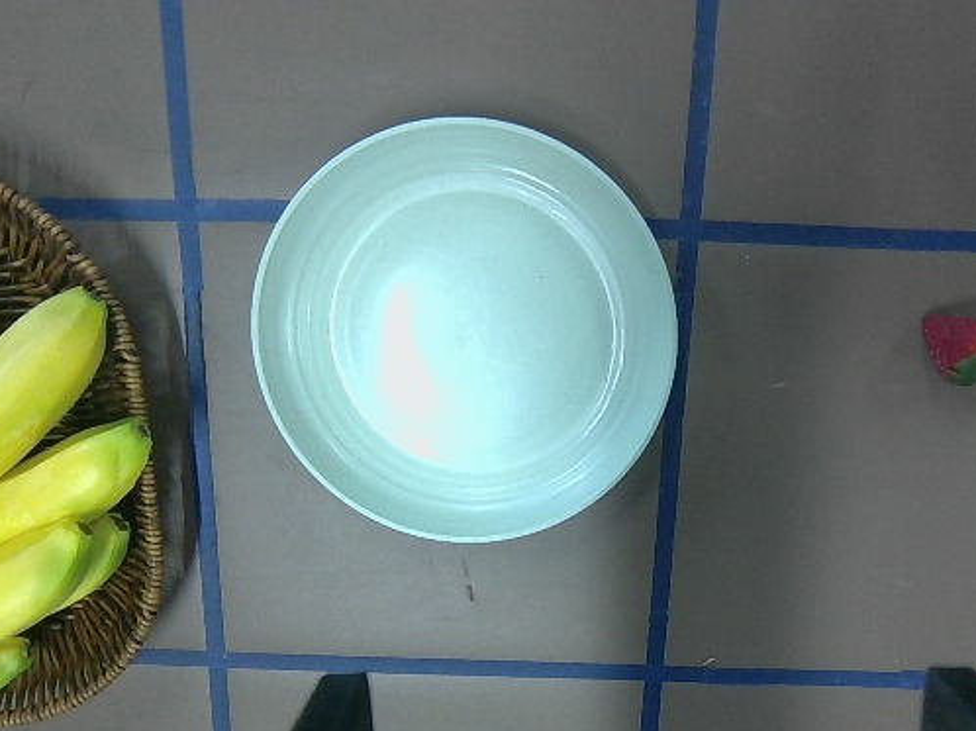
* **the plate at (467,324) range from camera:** 44.2 centimetres
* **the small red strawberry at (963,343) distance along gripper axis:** 28.6 centimetres
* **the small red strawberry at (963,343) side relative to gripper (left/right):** Right
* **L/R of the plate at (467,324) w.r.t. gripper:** Left
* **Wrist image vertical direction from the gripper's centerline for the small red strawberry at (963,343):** Up
